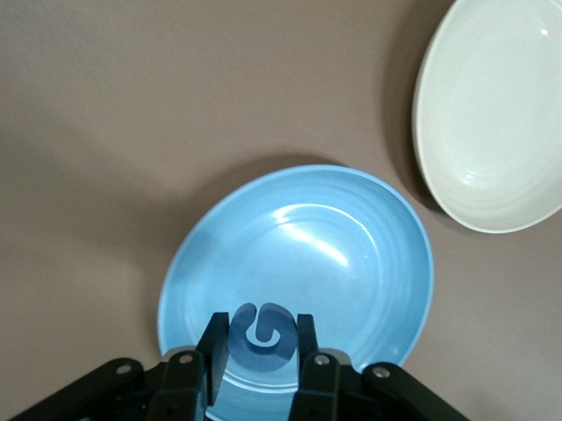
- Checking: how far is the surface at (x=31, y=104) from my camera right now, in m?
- 0.177 m
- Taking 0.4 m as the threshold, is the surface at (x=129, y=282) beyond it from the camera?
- no
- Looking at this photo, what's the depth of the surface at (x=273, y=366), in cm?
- 14.9 cm
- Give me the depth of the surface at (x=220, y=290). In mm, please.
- 227 mm
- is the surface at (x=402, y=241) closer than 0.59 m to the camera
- yes
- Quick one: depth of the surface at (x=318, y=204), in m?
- 0.231 m
